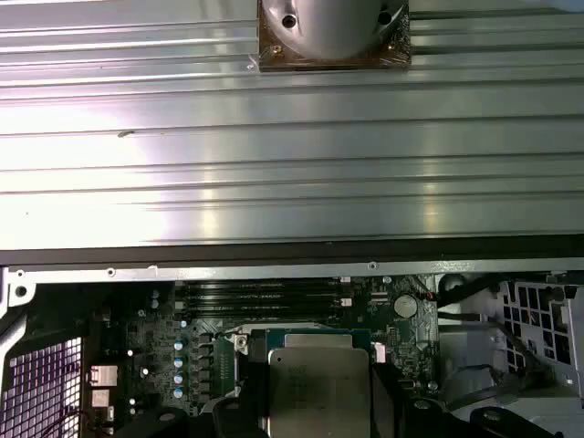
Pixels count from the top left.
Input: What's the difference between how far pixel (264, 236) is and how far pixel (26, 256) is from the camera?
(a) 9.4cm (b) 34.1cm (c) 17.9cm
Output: c
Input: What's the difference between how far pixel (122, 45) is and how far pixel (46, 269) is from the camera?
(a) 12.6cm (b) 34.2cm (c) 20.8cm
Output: c
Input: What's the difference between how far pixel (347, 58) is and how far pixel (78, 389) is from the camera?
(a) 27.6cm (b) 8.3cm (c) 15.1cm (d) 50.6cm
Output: b
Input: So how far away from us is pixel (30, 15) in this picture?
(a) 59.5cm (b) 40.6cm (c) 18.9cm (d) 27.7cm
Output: b
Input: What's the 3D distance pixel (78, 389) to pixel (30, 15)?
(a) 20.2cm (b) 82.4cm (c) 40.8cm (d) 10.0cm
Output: c
